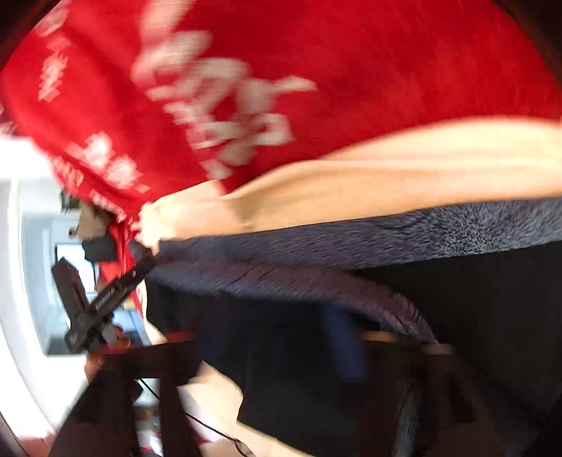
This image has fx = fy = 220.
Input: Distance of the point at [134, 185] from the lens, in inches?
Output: 15.3 in.
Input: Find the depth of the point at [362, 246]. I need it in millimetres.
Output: 139 mm.
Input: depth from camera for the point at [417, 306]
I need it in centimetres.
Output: 11.2 cm.
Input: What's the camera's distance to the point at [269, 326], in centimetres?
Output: 18.4 cm.
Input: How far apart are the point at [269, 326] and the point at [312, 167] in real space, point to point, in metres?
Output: 0.139 m.
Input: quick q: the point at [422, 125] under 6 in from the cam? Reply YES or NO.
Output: YES.
